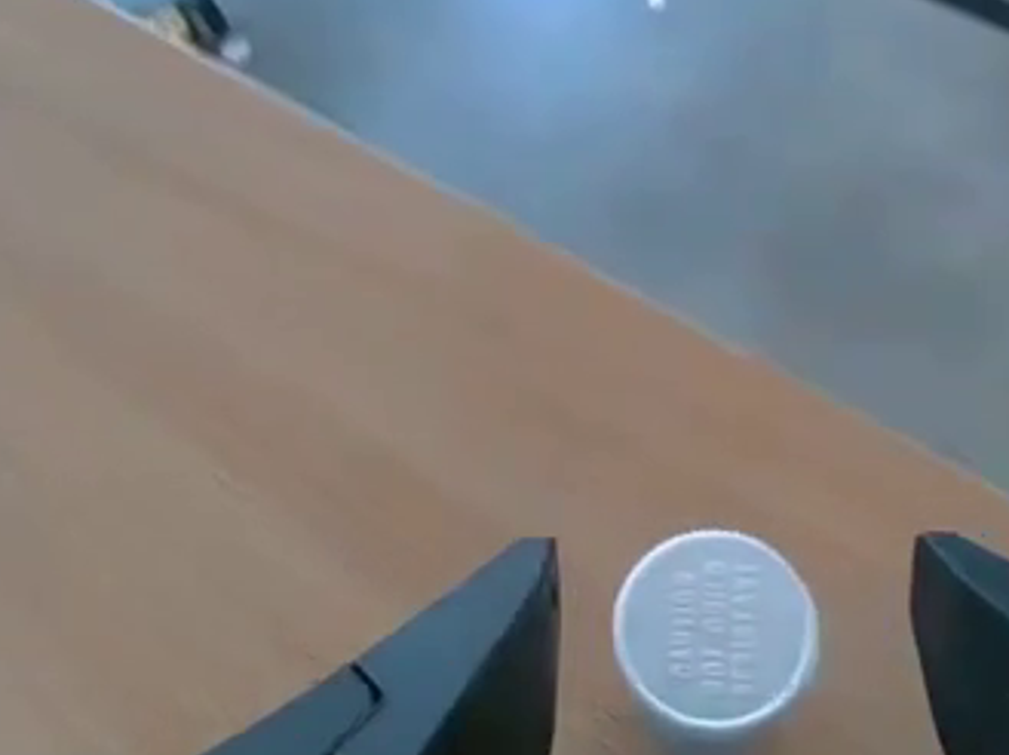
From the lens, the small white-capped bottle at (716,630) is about 13.0 cm away.
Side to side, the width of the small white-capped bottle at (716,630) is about 2.6 cm.
